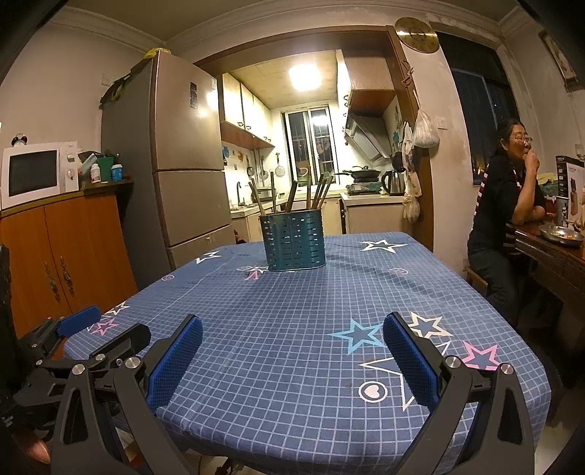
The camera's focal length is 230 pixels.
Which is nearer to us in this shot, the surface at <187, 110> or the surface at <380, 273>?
surface at <380, 273>
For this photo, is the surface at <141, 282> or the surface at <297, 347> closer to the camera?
surface at <297, 347>
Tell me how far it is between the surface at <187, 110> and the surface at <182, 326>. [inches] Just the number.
49
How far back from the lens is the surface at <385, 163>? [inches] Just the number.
85
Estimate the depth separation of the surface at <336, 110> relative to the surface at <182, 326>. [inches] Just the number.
116
